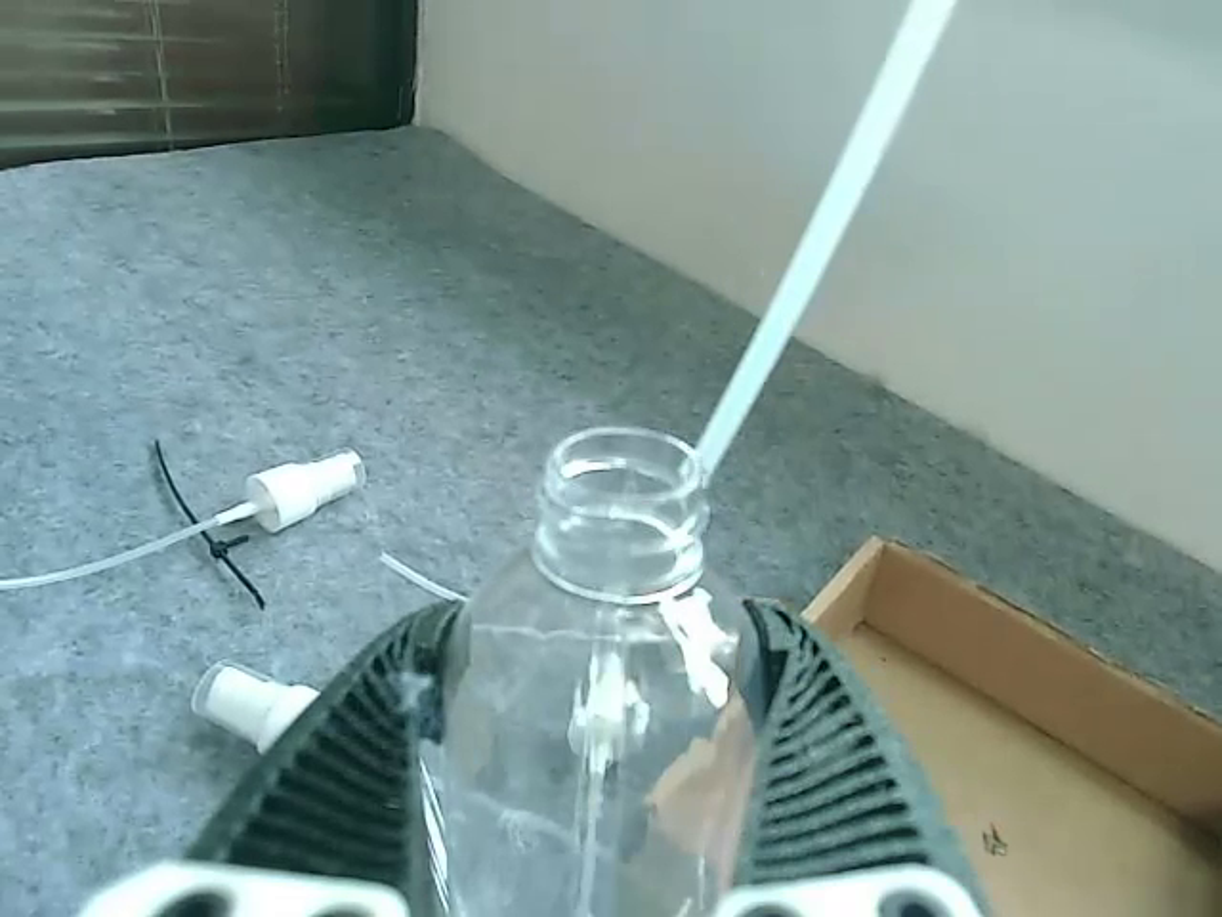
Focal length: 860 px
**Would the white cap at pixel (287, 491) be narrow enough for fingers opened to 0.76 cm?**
no

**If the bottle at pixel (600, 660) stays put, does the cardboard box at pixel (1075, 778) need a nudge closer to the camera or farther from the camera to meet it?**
closer

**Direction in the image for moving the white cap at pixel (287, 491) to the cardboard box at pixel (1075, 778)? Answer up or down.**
down

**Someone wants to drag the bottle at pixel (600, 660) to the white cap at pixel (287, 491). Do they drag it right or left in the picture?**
left

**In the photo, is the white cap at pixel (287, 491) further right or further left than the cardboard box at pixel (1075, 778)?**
left

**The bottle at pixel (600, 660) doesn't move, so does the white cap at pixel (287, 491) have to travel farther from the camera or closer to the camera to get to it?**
closer

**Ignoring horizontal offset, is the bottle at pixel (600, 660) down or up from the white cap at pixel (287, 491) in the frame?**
down

